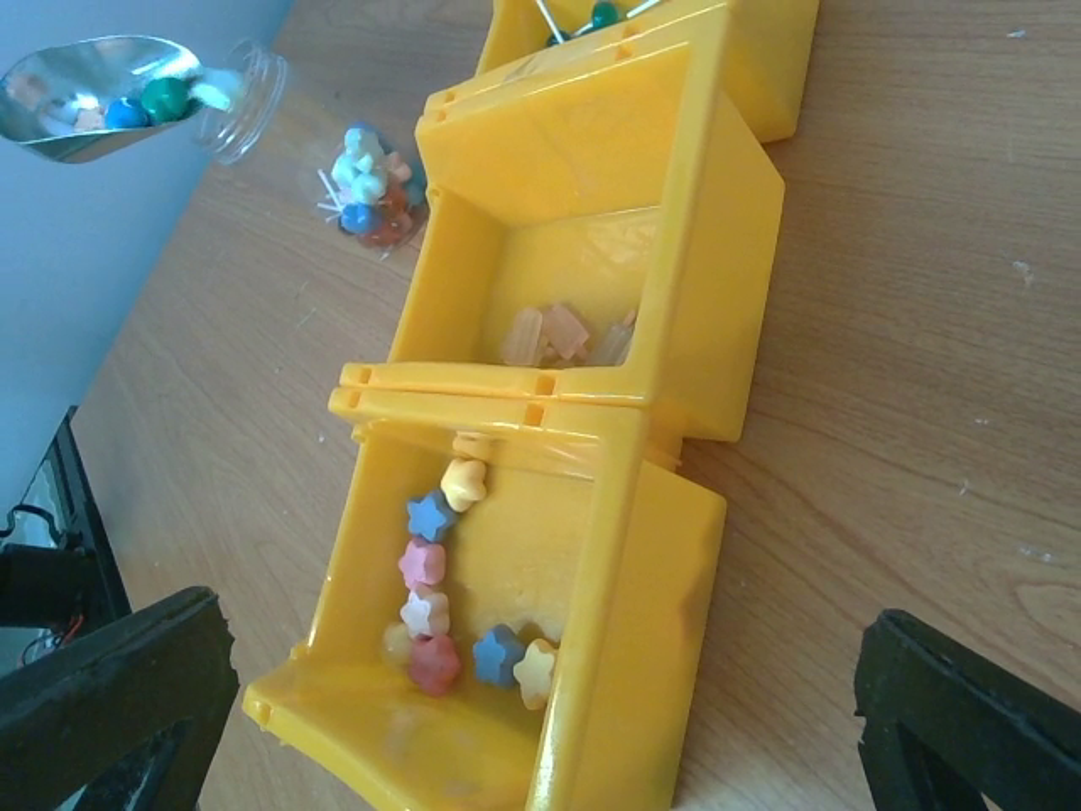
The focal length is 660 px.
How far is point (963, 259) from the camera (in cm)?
20.1
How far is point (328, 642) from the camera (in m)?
0.277
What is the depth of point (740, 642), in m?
0.209
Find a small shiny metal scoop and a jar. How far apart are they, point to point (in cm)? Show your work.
Small shiny metal scoop: at (58, 92), depth ≈ 33.5 cm
Jar: at (267, 127), depth ≈ 33.2 cm
Gap in the image plane ≈ 11.1 cm
Depth gap = 33.5 - 33.2 = 0.3 cm
Straight-line distance = √(gap in the image plane² + depth gap²) = √(11.1² + 0.3²) = 11.1 cm
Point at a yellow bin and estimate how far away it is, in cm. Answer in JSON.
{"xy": [586, 549], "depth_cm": 16.2}
